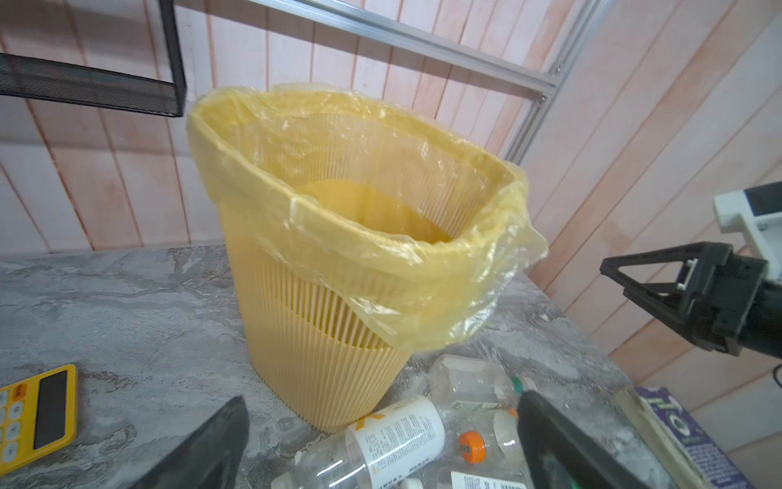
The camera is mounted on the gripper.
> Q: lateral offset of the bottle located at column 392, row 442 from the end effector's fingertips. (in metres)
0.008 m right.
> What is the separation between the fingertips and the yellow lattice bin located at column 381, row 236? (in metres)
0.068 m.
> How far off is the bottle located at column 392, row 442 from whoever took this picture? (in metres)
0.282 m.
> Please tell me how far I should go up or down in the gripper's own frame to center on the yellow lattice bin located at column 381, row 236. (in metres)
0.033 m up.
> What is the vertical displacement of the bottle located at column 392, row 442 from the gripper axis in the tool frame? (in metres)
0.204 m down.
